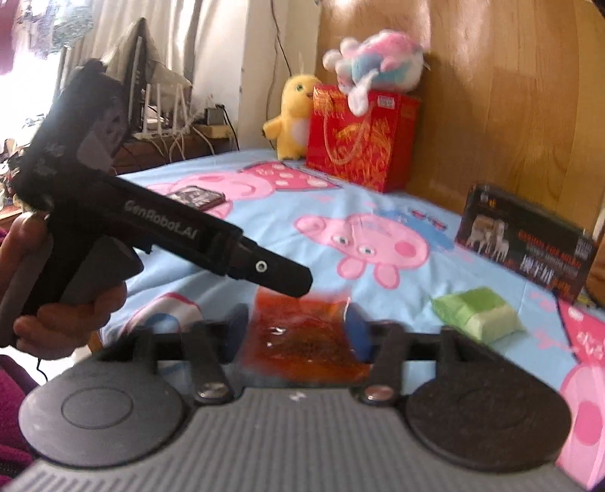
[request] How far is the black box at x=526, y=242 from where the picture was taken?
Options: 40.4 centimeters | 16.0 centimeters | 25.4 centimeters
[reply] 25.4 centimeters
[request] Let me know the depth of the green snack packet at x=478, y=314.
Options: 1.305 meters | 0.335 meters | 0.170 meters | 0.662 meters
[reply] 0.170 meters
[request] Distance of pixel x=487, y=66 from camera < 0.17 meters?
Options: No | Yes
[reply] No
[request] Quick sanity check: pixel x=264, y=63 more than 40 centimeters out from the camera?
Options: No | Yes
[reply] Yes
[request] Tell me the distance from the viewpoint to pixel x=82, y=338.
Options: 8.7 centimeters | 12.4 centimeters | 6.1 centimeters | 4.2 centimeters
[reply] 12.4 centimeters
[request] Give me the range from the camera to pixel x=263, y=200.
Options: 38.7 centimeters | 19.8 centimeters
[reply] 38.7 centimeters
